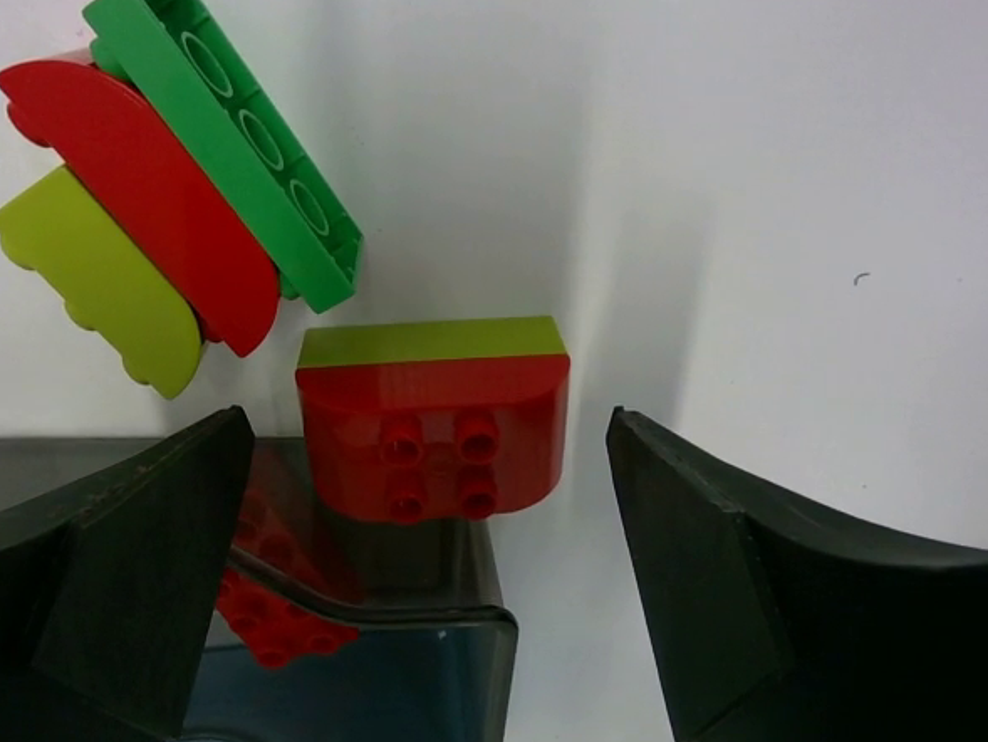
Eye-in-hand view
<question>Is the gripper's right side, from the camera's view, the side facing the rounded red brick located at (141, 192)?</question>
<answer>No.</answer>
<question>Rejecting the object shown higher in the frame, which of the green brick located at (234, 135) or the yellow-green brick located at (91, 276) would be chosen?</question>
<answer>The yellow-green brick.</answer>
<question>If you pull the rounded red brick located at (141, 192) toward the centre of the photo, on which side of it are you, right or left?</question>
<answer>Right.</answer>
